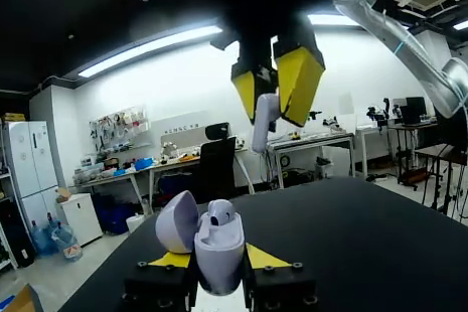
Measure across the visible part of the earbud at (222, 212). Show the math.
Actual size ≈ 1.4 cm
Opposite edges: (207, 212), (234, 212)
Size in the image = 234 − 207 = 27 px
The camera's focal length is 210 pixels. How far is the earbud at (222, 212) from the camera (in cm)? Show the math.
Depth = focal length × actual size ÷ size in the image = 210 × 1.4 ÷ 27 = 10.9 cm
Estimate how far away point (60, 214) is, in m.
2.014
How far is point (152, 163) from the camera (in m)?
2.829
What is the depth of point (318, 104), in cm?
285.1
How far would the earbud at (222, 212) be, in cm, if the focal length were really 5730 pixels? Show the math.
Depth = focal length × actual size ÷ size in the image = 5730 × 1.4 ÷ 27 = 297.1 cm
